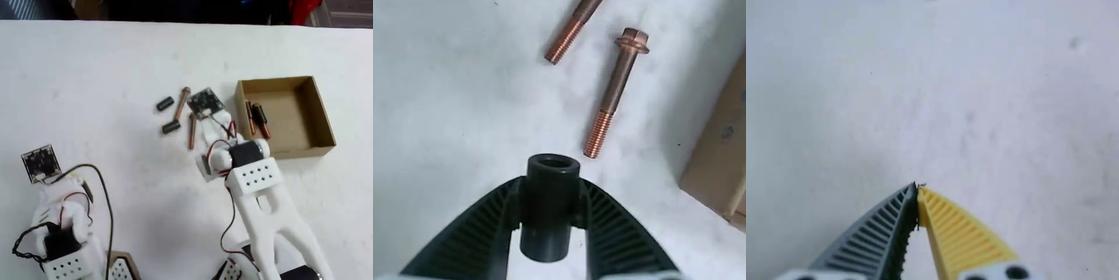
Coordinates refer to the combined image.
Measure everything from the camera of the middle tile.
Is the upright black sleeve at (x=551, y=214) less than 8 cm away from where the picture was taken? no
Tell me how far into the scene point (x=504, y=71) sits, measured from the camera. Use cm. Use a full sentence. The distance between the lens and point (x=504, y=71) is 19.0 cm.
what depth is point (x=551, y=82) at
Use cm. Use a full sentence. The scene depth at point (x=551, y=82) is 19.1 cm.
Could you estimate how far point (x=453, y=273) is from the camera (cm)? Use a full sentence. From the viewpoint of this photo, point (x=453, y=273) is 8.2 cm away.
depth of point (x=467, y=169) relative to point (x=739, y=185), how much more
Use cm. Use a full sentence. Point (x=467, y=169) is farther from the camera than point (x=739, y=185) by 4.5 cm.
Estimate the distance that separates the upright black sleeve at (x=551, y=214) and point (x=467, y=169). Use cm. Use a full sentence. From the upright black sleeve at (x=551, y=214) to point (x=467, y=169) it is 9.0 cm.
Quick one: depth of point (x=655, y=258) (cm)? Use a full sentence. Along the camera's viewing axis, point (x=655, y=258) is 8.7 cm out.
what is distance of point (x=464, y=66) to the camera
Use cm. Use a full sentence. The photo places point (x=464, y=66) at a depth of 18.9 cm.
